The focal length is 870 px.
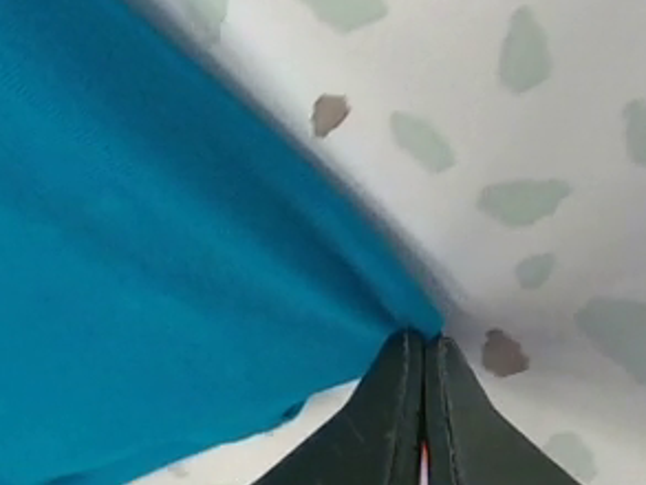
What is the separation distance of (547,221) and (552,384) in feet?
0.115

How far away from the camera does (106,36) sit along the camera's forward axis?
0.136m

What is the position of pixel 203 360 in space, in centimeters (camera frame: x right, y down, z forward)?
(-2.2, 2.3, 17.1)

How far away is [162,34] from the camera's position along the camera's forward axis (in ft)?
0.445

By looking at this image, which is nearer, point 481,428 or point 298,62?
point 481,428

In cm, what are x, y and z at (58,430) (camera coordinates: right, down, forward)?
(-5.9, 4.2, 20.3)

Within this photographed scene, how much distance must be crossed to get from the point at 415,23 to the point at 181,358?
86mm

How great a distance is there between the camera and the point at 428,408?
0.110 meters

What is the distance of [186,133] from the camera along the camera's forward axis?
14.1cm

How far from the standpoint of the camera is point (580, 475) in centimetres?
15.9

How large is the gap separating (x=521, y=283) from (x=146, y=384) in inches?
3.29

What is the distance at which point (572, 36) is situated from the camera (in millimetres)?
109

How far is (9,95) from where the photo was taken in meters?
0.145

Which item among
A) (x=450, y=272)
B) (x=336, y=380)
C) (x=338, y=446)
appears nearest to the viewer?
(x=338, y=446)

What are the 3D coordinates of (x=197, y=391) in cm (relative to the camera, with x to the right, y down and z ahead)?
(-2.5, 3.0, 17.8)

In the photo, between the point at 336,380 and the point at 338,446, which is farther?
the point at 336,380

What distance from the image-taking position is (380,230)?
142 millimetres

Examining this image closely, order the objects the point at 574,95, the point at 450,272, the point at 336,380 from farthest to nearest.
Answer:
the point at 336,380 > the point at 450,272 > the point at 574,95

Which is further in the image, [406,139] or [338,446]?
[406,139]

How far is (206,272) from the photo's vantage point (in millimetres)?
155

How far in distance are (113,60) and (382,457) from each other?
0.079m

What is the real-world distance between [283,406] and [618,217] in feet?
0.260

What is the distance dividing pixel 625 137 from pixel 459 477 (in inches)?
2.20
